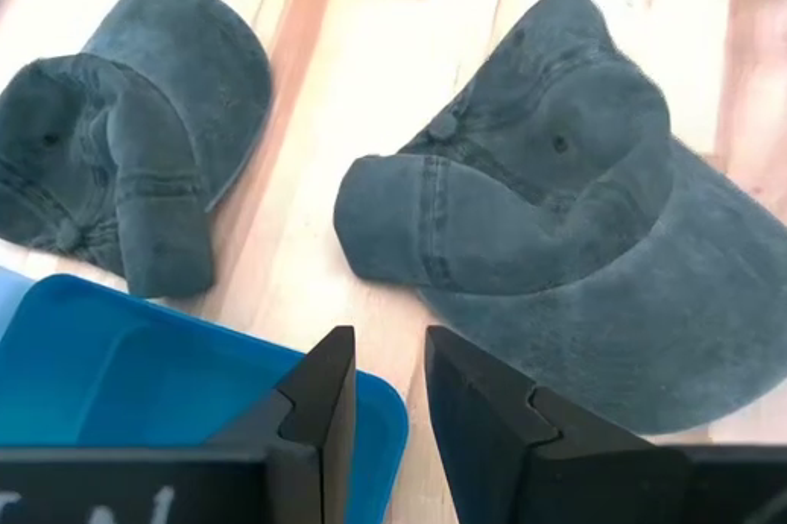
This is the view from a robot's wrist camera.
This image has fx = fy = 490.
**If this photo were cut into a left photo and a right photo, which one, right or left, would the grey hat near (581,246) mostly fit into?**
right

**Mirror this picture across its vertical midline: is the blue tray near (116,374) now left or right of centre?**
right

